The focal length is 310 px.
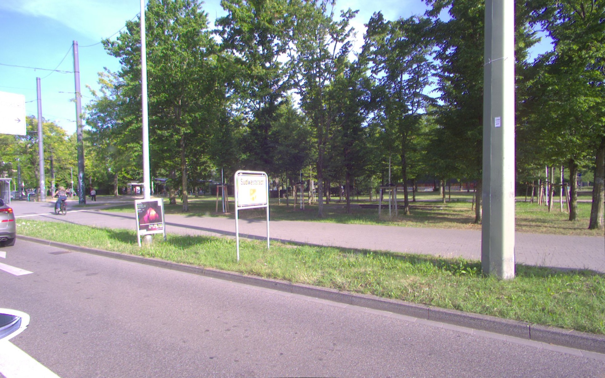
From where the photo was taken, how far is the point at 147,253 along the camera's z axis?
7186 mm

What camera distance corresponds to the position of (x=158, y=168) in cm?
1939

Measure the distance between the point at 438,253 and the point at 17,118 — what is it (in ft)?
65.0

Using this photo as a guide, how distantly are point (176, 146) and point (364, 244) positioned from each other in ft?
47.5

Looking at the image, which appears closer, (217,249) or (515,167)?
(515,167)

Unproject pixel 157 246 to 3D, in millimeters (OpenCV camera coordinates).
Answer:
(-3709, 1271, 7897)

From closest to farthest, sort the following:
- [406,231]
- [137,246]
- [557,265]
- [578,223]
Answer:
[557,265] < [137,246] < [406,231] < [578,223]

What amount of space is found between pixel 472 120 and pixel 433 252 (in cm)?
511

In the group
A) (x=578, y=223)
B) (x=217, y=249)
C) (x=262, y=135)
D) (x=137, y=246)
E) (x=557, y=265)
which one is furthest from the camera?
(x=262, y=135)

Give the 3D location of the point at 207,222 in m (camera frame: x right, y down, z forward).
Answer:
(-3.80, 1.05, 12.33)

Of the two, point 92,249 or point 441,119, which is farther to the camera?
point 441,119

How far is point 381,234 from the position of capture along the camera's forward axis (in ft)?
28.1

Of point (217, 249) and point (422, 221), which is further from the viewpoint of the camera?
point (422, 221)

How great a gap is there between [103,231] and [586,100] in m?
13.7

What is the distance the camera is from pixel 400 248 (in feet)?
22.5

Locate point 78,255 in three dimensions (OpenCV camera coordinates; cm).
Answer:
(-564, 148, 777)

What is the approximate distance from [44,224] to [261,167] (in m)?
9.35

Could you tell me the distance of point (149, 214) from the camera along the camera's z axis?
8.23 metres

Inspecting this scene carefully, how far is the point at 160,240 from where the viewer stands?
8.39 m

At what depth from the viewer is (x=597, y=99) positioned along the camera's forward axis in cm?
652

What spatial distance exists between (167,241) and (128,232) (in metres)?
2.76

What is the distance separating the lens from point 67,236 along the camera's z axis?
9.92 m

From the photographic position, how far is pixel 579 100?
6.96 meters
